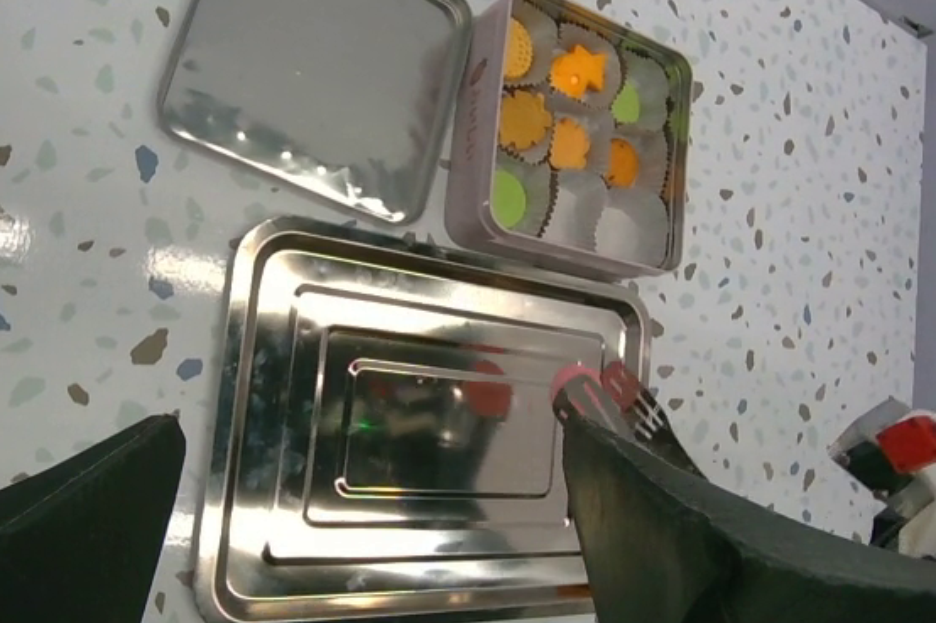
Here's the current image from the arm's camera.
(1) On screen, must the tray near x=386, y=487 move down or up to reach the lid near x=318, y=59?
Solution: up
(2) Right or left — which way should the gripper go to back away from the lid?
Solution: right
